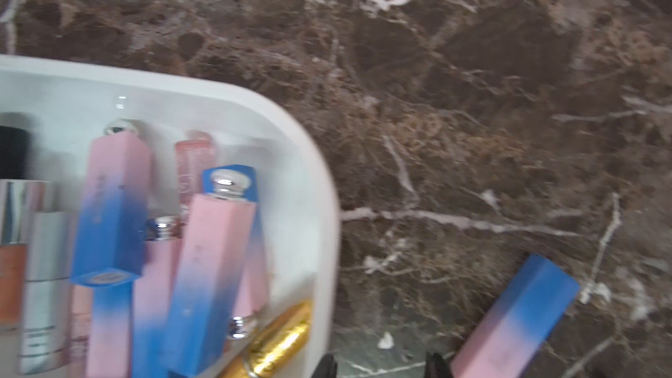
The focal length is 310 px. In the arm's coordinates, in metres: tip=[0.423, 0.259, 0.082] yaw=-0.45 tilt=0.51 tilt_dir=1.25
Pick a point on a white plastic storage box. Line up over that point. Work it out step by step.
White plastic storage box: pixel (318, 186)
Spot straight below the gripper: (390, 275)
Error right in the image ≈ -0.022 m
Error up in the image ≈ 0.045 m
Image right, in the arm's axes = (cos(yaw), sin(yaw)) = (cos(-0.45), sin(-0.45)) = (0.900, -0.435)
Image up, in the arm's axes = (-sin(yaw), cos(yaw)) = (0.435, 0.900)
Move = error right × image right + error up × image up = -0.022 × (0.900, -0.435) + 0.045 × (0.435, 0.900) = (0.000, 0.050) m
Goal = tip + move = (0.423, 0.259) + (0.000, 0.050) = (0.423, 0.309) m
Distance to move = √(0.000² + 0.050²) = 0.050 m
Lined up to begin with (within 0.02 m)? 0.050 ≥ 0.02, so no
